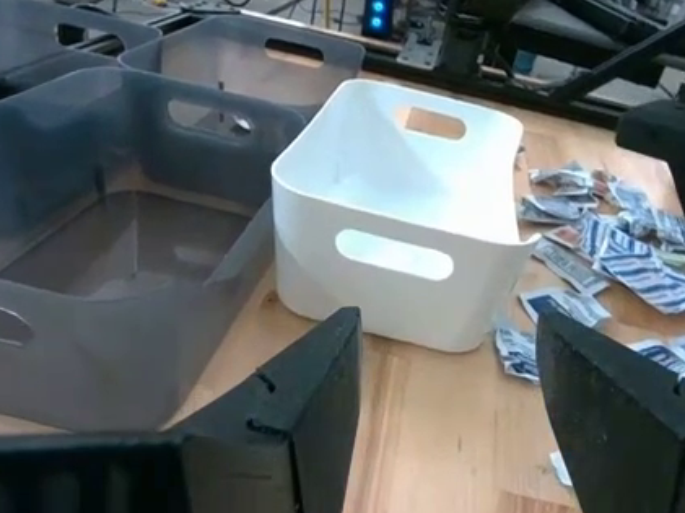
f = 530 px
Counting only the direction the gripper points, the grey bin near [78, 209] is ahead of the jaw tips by 24 centimetres.
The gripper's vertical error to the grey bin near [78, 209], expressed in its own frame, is 5 centimetres down.
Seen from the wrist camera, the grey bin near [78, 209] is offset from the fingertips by 23 centimetres left.
